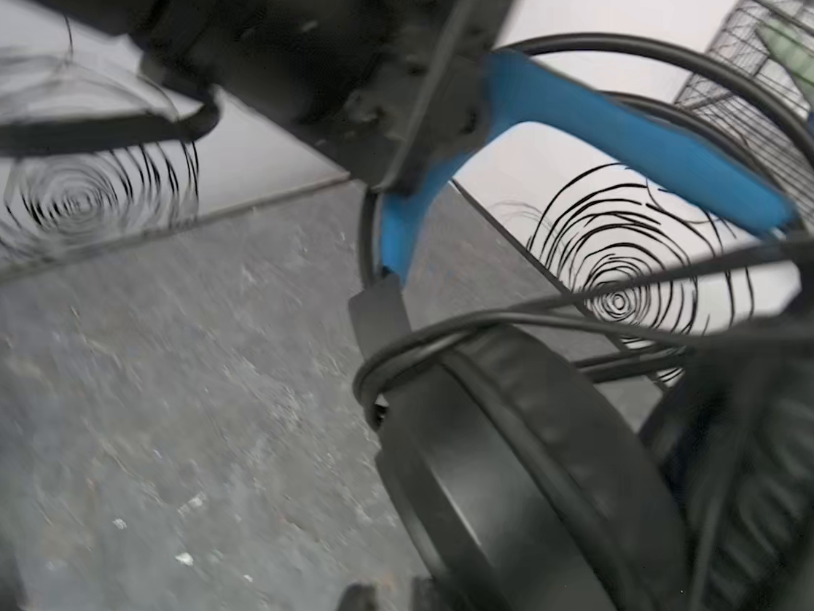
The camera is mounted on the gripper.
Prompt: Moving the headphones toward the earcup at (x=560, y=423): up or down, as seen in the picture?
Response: Up.

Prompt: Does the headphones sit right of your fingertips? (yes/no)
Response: Yes.

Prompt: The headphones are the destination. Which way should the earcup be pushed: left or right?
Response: Right.

